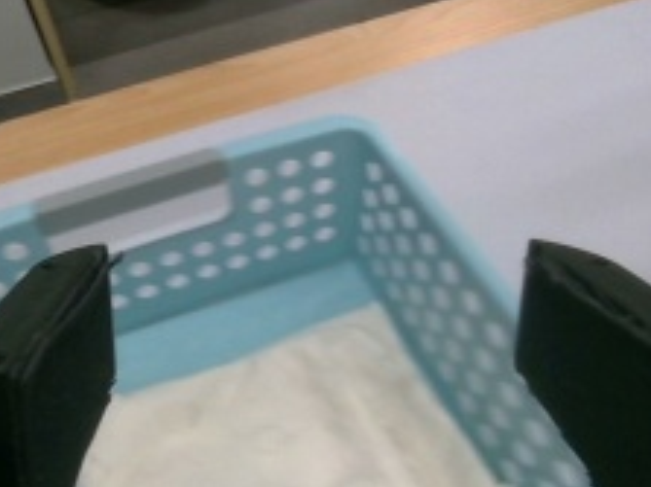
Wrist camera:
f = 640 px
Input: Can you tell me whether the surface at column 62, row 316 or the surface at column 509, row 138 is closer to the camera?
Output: The surface at column 62, row 316
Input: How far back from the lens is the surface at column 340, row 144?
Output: 28.1 cm
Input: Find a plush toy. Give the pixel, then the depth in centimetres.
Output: Not in the image
